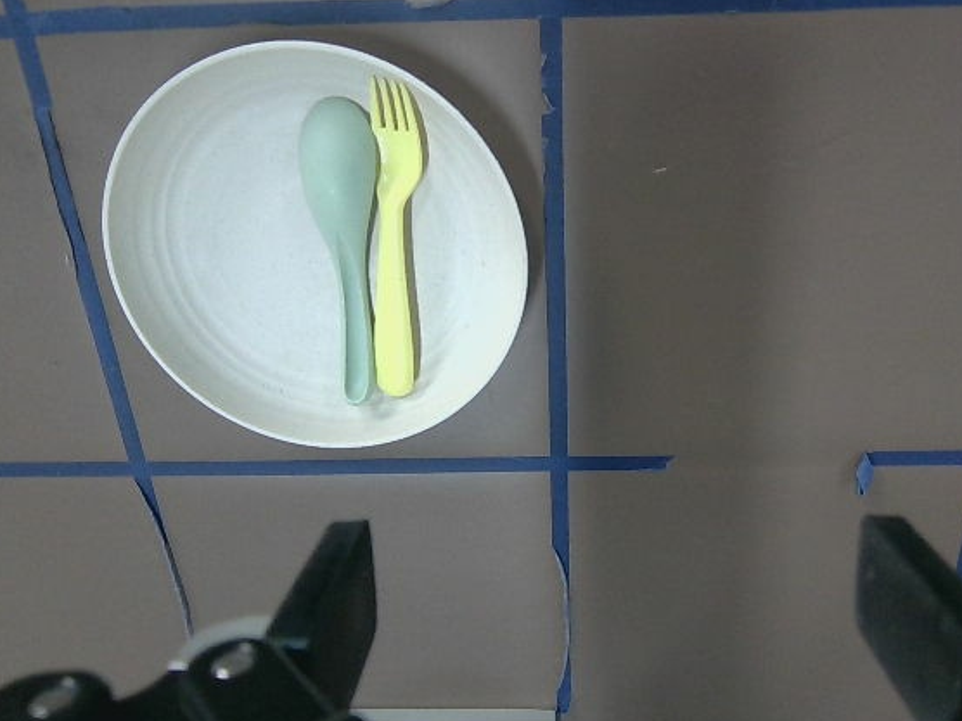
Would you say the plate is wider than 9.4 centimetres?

yep

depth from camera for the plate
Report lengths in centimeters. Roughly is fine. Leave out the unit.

40

